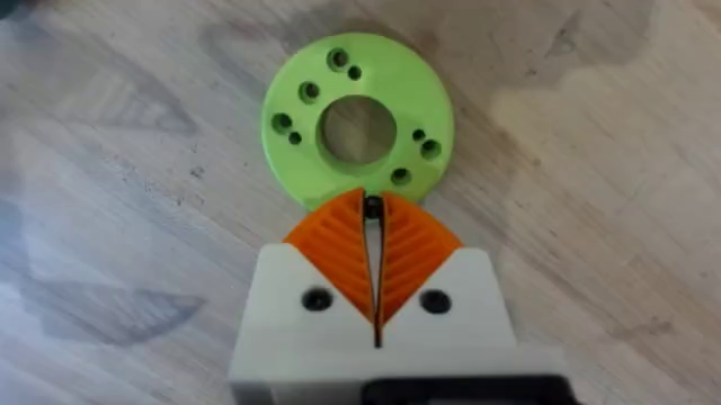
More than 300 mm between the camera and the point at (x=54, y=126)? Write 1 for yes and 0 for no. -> 0
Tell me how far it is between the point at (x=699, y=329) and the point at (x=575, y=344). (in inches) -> 2.8 in.
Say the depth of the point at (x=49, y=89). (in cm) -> 20.5 cm.
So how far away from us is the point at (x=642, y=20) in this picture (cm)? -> 18.7 cm.
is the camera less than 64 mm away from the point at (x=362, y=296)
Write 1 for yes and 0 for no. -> 0
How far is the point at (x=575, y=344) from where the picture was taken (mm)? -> 252 mm.
